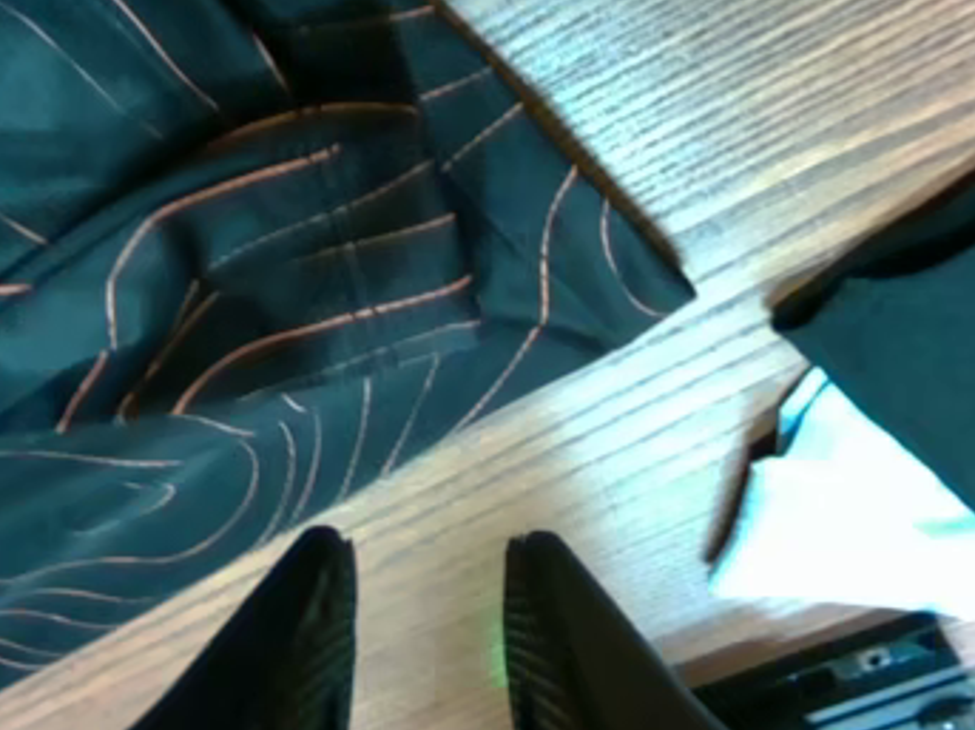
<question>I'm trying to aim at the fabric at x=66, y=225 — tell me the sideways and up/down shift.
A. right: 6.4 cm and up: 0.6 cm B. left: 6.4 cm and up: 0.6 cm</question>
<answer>B</answer>
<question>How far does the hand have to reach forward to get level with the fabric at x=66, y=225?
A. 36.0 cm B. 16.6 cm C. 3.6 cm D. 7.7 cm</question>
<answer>D</answer>
